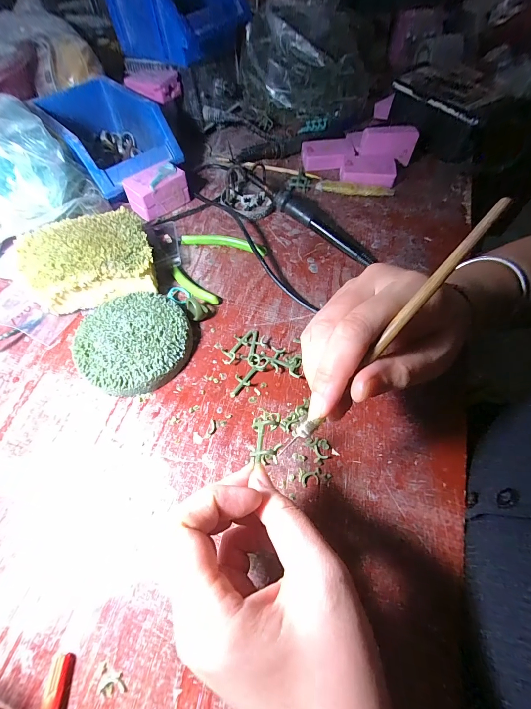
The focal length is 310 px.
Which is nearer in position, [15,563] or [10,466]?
[15,563]

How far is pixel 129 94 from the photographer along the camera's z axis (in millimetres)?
408

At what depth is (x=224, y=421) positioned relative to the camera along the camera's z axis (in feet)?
0.831

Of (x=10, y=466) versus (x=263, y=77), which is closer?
(x=10, y=466)

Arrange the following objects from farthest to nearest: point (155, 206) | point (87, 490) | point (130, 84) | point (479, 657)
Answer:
point (130, 84), point (155, 206), point (87, 490), point (479, 657)

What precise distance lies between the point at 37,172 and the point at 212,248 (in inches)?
7.38

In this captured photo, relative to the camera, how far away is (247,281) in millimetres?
337

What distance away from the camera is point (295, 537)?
0.460 ft

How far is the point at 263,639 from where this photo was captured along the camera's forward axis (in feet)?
0.366

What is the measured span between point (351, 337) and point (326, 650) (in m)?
0.125

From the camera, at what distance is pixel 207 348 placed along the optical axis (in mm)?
291

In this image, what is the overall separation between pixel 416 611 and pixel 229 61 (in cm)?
64.5

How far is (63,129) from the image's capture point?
350 millimetres

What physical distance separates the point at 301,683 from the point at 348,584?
3.6cm

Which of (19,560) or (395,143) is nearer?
(19,560)

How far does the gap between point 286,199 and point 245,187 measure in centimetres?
8.9

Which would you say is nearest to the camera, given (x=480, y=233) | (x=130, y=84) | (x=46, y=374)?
(x=480, y=233)

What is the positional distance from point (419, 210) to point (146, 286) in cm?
35.0

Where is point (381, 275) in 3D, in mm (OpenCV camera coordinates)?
(63, -43, 175)

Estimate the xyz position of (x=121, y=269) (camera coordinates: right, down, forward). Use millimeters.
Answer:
(-139, -81, 288)

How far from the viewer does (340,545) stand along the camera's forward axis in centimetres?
21.0

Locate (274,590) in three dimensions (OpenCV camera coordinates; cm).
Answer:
(0.3, 10.2, 13.1)

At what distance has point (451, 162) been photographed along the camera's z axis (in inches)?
17.25
